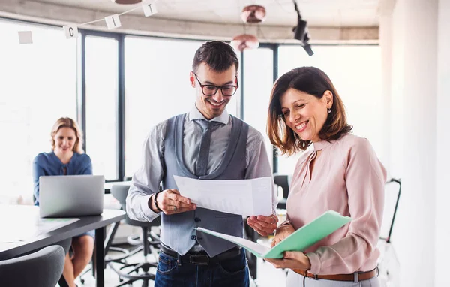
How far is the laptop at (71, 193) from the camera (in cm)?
216.4
